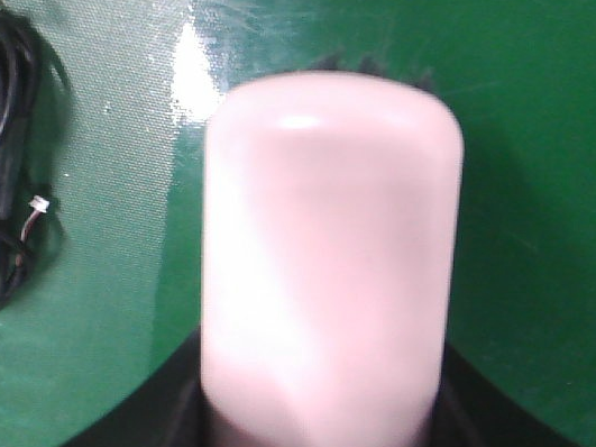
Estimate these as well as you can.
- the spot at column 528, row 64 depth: 185 millimeters
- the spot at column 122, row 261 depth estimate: 219 millimeters
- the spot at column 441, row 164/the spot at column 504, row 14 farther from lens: the spot at column 504, row 14
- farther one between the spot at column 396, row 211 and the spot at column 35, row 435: the spot at column 35, row 435
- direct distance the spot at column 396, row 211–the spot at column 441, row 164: 11 millimeters
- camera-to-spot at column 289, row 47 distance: 192 millimeters
